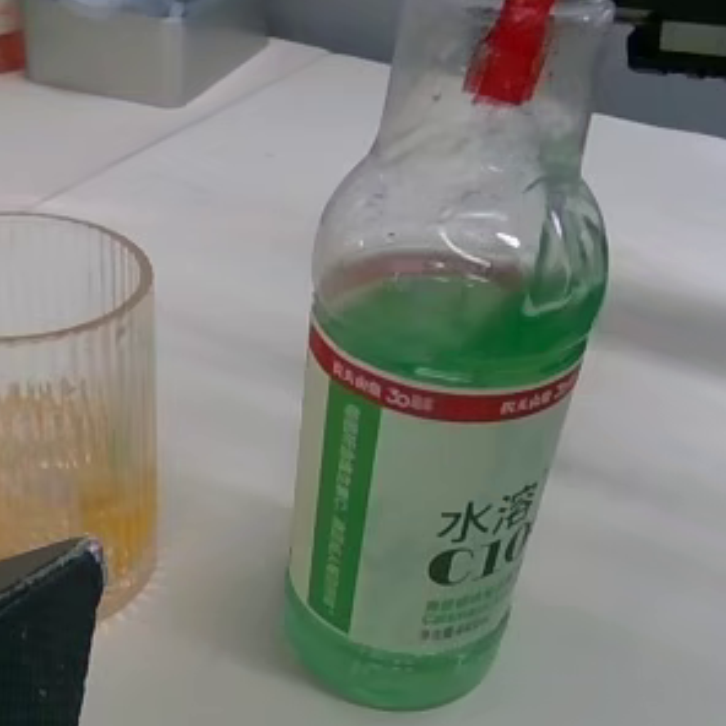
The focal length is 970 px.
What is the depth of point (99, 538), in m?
0.261
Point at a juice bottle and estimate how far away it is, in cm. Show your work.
Position in the image: (459, 241)
Opposite edges: (314, 272), (602, 303)
Size in pixels = sqrt((602 - 314)^2 + (303 - 272)^2) = 290 px
True size: about 5.9 cm
Depth = focal length * true size / size in pixels = 970 * 5.9 / 290 = 19.7 cm
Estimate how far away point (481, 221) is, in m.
0.184
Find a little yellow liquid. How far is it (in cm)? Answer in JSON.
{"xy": [437, 322], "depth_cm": 18.9}
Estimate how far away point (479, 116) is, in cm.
17.8
